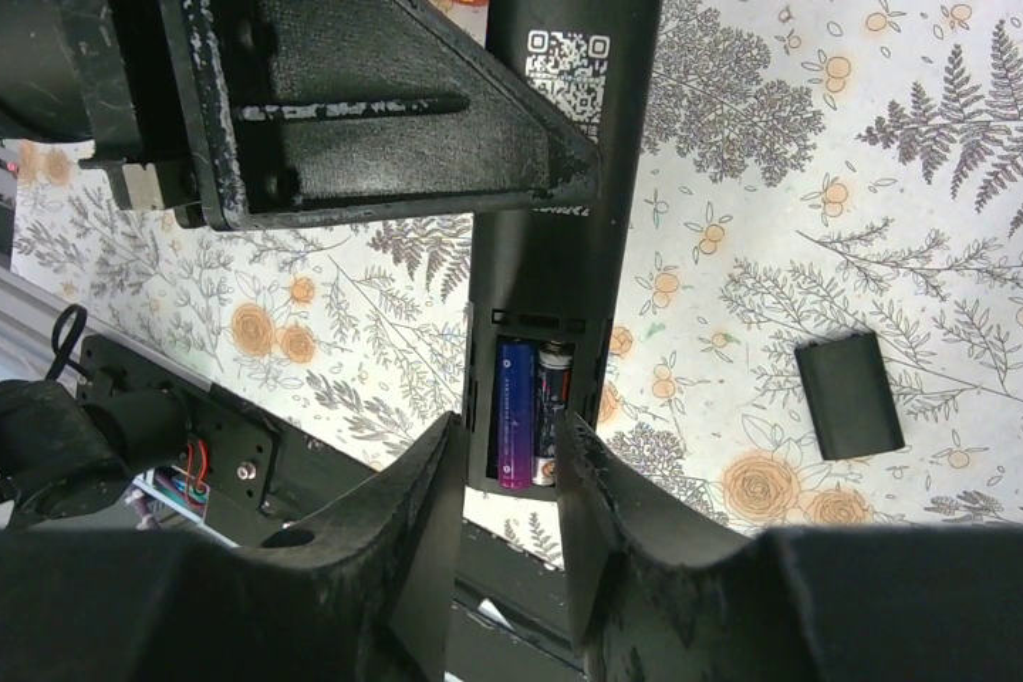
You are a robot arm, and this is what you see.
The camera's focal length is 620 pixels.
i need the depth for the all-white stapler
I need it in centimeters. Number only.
No all-white stapler visible.
